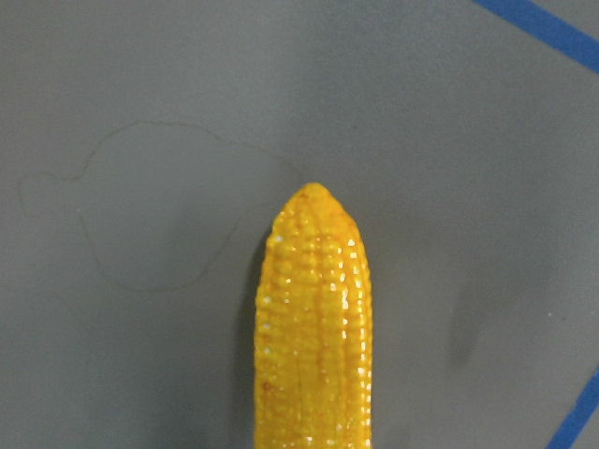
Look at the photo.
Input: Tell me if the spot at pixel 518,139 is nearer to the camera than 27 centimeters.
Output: Yep.
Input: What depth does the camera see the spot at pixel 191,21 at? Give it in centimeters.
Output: The camera is 15.8 centimeters from the spot at pixel 191,21.
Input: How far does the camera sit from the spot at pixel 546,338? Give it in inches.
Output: 7.0 inches from the camera.
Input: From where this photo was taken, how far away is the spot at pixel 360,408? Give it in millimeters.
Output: Estimated at 143 millimeters.
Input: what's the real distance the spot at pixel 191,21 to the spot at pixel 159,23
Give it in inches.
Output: About 0.5 inches apart.
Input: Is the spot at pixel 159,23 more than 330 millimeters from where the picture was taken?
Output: Nope.
